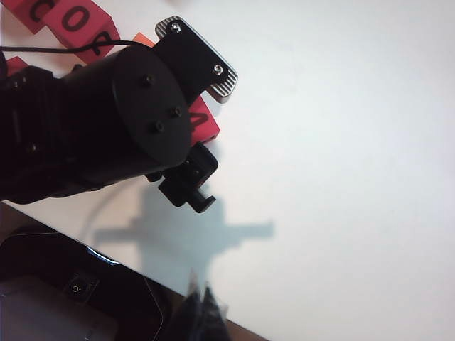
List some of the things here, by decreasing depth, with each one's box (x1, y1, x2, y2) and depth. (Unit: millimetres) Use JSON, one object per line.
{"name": "black electronic device", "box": [0, 226, 171, 341], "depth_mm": 918}
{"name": "orange block", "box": [133, 33, 155, 47], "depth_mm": 348}
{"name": "red letter block", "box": [43, 0, 119, 63], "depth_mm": 341}

